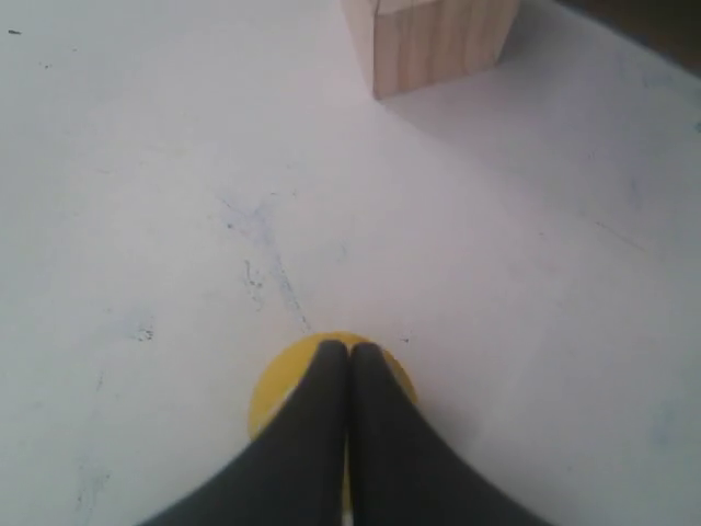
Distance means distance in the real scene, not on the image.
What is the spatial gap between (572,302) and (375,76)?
127mm

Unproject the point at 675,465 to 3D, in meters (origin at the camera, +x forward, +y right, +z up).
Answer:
(0.211, 0.126, -0.087)

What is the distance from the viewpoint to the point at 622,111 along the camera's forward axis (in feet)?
0.81

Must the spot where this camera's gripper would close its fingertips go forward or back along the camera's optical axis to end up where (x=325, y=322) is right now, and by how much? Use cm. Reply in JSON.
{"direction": "forward", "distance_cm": 10.8}

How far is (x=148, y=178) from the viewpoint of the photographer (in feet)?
0.81

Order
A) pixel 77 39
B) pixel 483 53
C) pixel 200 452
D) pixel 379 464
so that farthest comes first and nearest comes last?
pixel 77 39, pixel 483 53, pixel 200 452, pixel 379 464

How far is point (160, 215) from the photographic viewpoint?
0.24 meters

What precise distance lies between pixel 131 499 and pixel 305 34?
217 mm

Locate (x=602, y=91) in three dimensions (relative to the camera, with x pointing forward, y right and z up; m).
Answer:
(0.250, 0.116, 0.068)

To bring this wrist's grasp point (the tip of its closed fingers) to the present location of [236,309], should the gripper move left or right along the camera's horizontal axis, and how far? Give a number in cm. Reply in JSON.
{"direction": "left", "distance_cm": 4.8}

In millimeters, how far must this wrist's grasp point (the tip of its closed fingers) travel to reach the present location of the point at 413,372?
108

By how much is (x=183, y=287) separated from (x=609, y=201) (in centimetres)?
18.9

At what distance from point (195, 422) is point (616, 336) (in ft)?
0.57

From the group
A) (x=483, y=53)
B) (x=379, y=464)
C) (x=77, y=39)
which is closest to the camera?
(x=379, y=464)

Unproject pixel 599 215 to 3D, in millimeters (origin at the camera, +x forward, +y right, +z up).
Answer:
(236, 109, 11)

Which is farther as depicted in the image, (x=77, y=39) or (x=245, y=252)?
(x=77, y=39)

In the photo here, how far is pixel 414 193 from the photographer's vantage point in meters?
0.24

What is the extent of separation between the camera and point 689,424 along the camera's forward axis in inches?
8.43

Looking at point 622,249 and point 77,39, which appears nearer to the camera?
point 622,249

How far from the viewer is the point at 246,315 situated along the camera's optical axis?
230 mm

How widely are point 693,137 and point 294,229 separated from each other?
0.18 metres

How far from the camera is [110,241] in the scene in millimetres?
240

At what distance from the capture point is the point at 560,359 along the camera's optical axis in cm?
22.2

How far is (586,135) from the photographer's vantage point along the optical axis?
0.24 meters

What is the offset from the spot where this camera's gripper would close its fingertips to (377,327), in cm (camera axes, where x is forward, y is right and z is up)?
(10.7, 1.2, -0.5)

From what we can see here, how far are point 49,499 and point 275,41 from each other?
0.22 meters

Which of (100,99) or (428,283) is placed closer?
(428,283)
